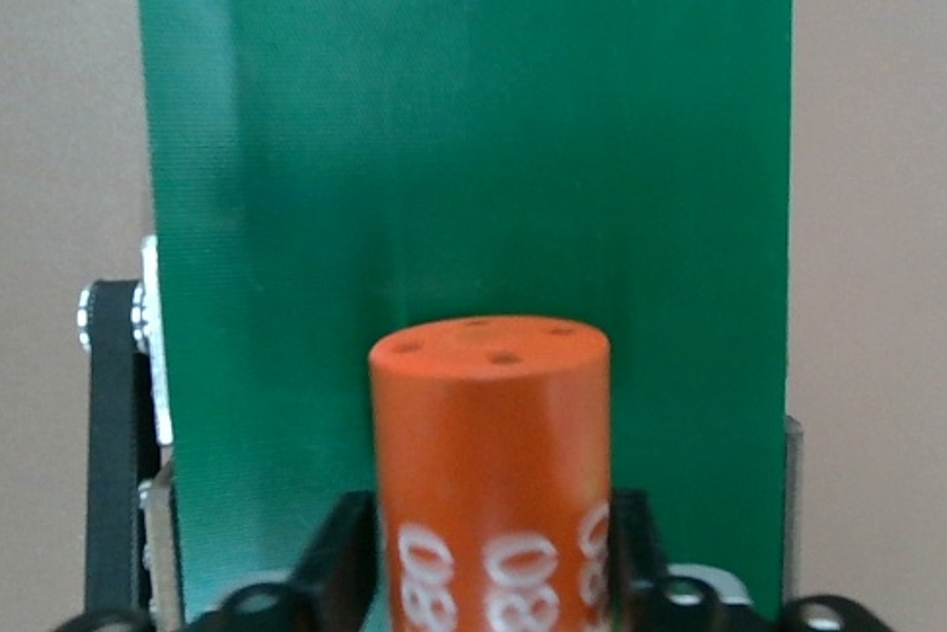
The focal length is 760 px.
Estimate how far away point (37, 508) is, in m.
0.23
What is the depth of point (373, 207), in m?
0.17
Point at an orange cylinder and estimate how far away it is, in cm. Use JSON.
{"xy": [490, 508], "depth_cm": 12.1}
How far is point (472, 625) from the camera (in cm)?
12.3
